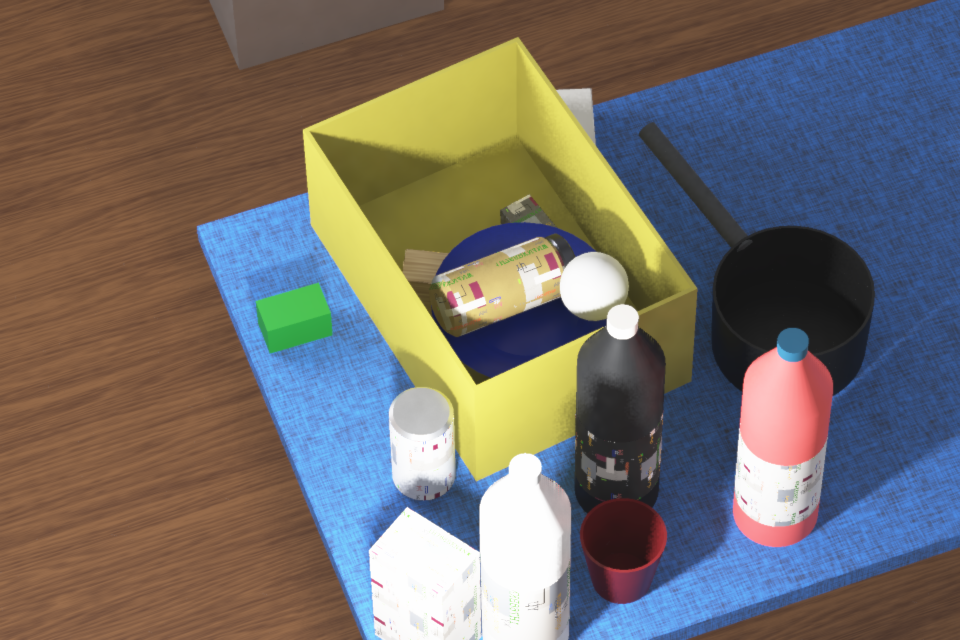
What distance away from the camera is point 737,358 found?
12.537 ft

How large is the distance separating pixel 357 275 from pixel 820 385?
585 mm

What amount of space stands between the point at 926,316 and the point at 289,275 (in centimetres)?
68.9

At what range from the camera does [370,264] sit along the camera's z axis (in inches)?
150.88

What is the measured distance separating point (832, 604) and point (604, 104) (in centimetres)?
97.7

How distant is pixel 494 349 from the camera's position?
150.61 inches

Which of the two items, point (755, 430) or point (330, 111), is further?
point (330, 111)

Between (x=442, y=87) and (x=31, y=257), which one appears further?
(x=31, y=257)

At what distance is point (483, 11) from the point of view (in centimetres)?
535.8

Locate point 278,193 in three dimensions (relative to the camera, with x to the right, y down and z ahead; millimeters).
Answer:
(-286, -179, 5171)

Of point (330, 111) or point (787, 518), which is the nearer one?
point (787, 518)

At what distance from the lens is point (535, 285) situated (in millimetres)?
3800

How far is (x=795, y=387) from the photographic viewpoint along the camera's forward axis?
3.55 m

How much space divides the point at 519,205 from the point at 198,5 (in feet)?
5.04

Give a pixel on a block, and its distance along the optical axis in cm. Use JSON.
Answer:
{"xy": [294, 318], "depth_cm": 387.4}

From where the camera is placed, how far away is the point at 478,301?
3775 mm

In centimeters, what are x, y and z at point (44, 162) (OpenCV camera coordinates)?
(-62.2, -22.5, 520.7)

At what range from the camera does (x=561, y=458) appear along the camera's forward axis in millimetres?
3819
